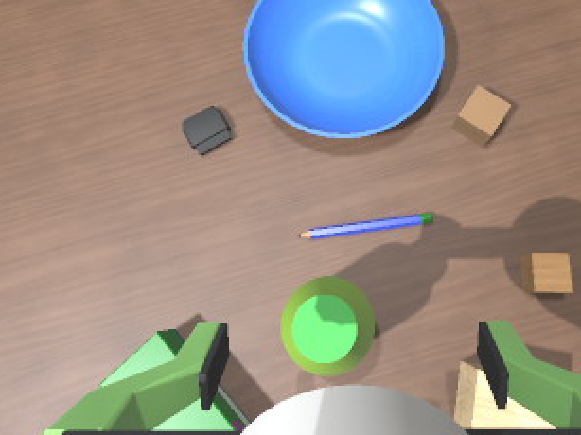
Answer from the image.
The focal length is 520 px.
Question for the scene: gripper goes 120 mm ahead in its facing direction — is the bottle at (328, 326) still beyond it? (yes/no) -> No.
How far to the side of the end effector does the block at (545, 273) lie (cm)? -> 12.8 to the right
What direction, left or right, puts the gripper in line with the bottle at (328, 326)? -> left
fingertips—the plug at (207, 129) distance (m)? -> 0.256
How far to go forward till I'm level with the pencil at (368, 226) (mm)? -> 196
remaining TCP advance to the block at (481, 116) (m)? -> 0.219
